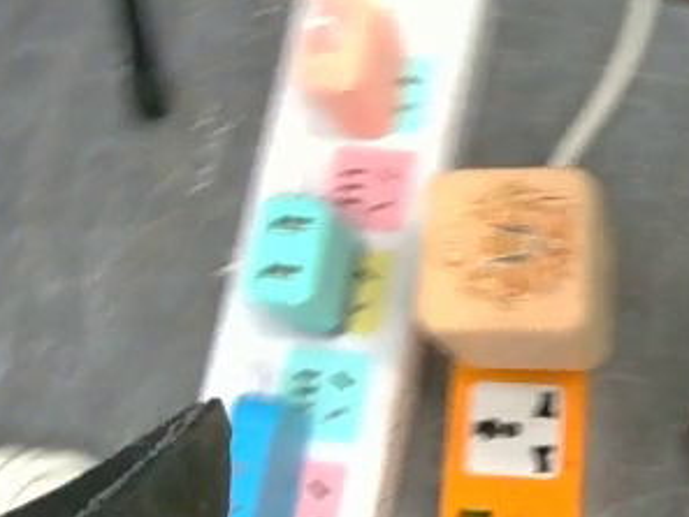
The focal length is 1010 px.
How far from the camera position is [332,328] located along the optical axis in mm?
391

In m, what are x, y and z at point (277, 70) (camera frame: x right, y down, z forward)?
(-0.028, -0.085, 0.470)

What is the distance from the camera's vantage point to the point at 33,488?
405 mm

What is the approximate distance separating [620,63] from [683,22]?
1.30 inches

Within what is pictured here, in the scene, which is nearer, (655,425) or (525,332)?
(525,332)

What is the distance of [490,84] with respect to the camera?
0.435 m

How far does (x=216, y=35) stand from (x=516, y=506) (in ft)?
0.865

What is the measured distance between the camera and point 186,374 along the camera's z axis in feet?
1.443

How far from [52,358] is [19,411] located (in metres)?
0.027

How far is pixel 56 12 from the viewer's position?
1.702 ft

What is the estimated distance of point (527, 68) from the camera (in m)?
0.432

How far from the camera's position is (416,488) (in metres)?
0.393

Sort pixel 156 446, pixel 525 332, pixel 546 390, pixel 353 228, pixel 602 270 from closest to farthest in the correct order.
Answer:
1. pixel 156 446
2. pixel 525 332
3. pixel 602 270
4. pixel 546 390
5. pixel 353 228

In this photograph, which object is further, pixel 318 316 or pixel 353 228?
pixel 353 228

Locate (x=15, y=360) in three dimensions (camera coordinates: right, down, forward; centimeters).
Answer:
(-14.3, 4.6, 46.7)

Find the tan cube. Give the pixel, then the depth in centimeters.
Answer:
[516, 267], 31.2 centimeters

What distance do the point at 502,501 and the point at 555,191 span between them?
115 millimetres

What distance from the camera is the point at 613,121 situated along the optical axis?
1.353 ft
